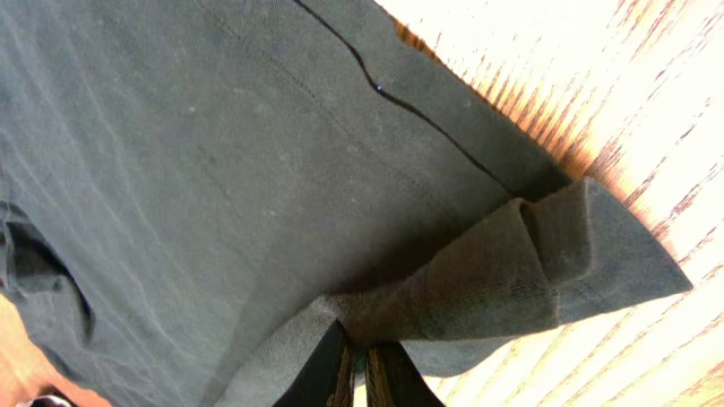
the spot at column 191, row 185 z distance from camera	17.2 cm
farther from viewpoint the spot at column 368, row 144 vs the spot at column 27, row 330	the spot at column 27, row 330
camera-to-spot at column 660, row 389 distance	13.2 cm
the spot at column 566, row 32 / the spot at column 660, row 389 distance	13.1 cm
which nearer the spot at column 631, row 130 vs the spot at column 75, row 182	the spot at column 631, row 130
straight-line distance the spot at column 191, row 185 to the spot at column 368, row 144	9.5 cm
